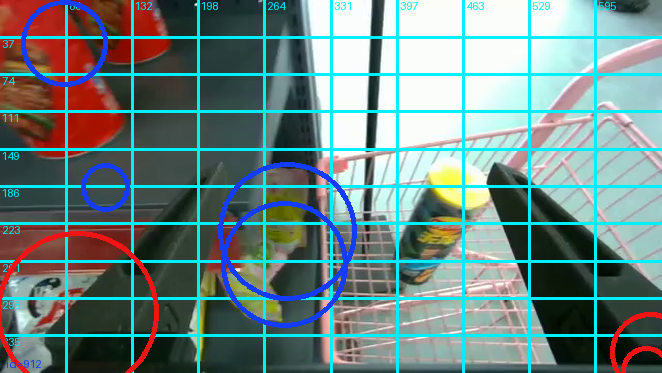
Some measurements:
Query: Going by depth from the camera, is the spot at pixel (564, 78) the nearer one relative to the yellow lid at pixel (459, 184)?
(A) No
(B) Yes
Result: A
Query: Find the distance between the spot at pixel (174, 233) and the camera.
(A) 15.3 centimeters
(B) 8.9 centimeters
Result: B
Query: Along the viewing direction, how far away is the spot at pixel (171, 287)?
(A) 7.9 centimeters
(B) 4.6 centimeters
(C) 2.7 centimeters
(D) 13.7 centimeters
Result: A
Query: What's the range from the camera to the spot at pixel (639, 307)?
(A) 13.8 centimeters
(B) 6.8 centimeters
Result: B
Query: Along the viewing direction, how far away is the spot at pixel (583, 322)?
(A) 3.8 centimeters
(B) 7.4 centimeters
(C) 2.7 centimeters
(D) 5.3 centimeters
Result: B
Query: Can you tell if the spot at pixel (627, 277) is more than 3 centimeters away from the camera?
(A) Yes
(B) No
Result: A
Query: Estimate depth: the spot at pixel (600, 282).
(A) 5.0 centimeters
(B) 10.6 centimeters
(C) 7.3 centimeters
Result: C
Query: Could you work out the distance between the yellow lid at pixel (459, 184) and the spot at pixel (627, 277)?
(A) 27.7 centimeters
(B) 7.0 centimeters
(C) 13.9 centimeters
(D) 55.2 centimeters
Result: A
